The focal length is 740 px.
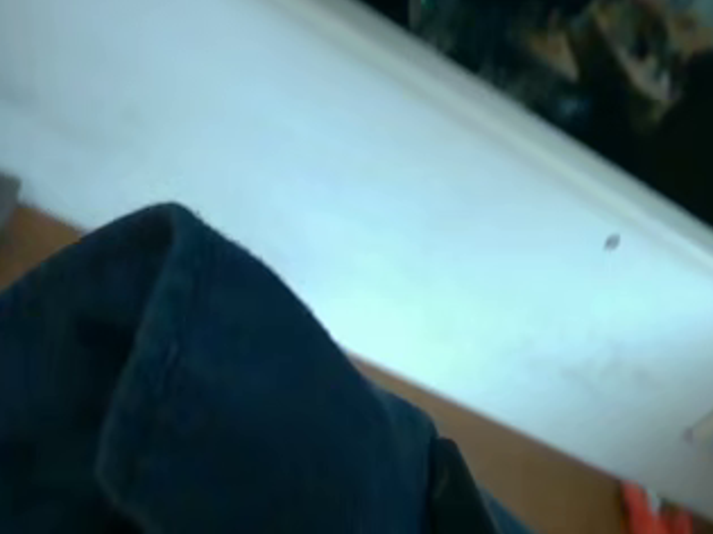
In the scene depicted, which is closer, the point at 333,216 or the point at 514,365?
the point at 333,216

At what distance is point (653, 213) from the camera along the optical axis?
2.706 feet

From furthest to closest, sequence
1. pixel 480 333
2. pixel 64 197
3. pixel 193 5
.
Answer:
pixel 480 333 → pixel 64 197 → pixel 193 5

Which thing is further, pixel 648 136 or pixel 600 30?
pixel 648 136

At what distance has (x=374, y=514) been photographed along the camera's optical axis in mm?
79

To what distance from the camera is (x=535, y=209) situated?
818 mm

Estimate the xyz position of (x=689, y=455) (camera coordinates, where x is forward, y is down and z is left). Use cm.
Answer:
(109.5, 28.5, -50.4)

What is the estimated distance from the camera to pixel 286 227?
2.786ft

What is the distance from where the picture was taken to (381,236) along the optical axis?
2.792 feet

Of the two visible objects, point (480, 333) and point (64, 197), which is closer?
point (64, 197)

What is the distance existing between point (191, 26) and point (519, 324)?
53.0 centimetres

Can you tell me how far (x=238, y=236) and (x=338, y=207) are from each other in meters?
0.123

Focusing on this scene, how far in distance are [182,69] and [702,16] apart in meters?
0.524

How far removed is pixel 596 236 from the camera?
83.8cm

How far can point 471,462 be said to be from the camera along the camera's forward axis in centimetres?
97.0

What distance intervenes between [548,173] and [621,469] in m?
0.565

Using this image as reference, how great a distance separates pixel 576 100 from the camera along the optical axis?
76.2 centimetres

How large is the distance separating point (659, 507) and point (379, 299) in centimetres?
59.6

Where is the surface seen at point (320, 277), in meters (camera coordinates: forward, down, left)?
(0.893, 0.011, 0.042)

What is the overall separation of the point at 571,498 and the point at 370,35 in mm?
704

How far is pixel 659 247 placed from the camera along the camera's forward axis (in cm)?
84.5

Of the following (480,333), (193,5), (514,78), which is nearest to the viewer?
(193,5)

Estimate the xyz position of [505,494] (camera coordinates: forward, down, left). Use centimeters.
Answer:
(96.4, 29.5, -19.6)
